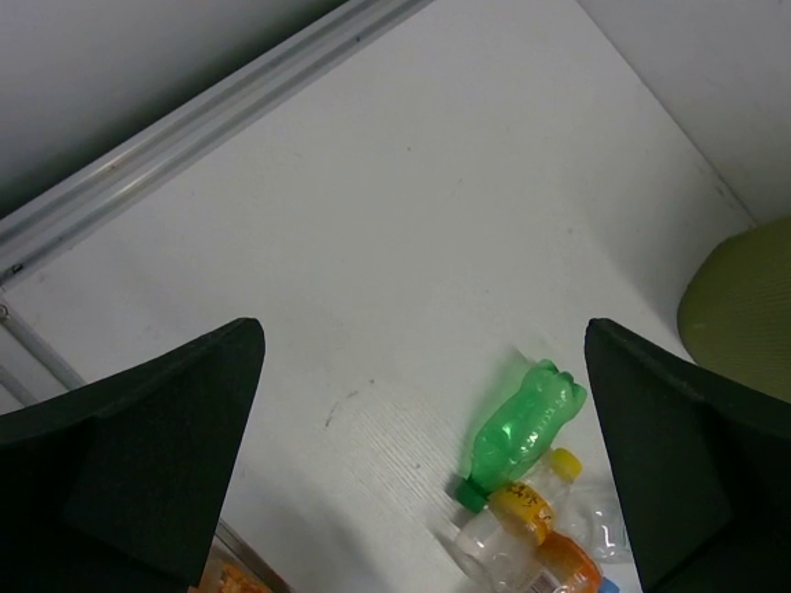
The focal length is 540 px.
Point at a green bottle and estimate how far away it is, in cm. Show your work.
Position in the image: (517, 434)
Edge pixels: (461, 502), (568, 373)
Apparent size = sqrt((568 - 461)^2 + (502 - 373)^2) = 168 px
Real size ≈ 15.7 cm
Distance = focal length * real size / apparent size = 540 * 15.7 / 168 = 50.5 cm
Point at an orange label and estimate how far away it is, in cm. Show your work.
Position in the image: (520, 509)
Edge pixels: (501, 490), (547, 536)
Apparent size = sqrt((547 - 501)^2 + (536 - 490)^2) = 65 px
Real size ≈ 5.7 cm
Distance = focal length * real size / apparent size = 540 * 5.7 / 65 = 47.4 cm
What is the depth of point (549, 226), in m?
0.619
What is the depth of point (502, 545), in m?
0.512
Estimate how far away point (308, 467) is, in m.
0.479
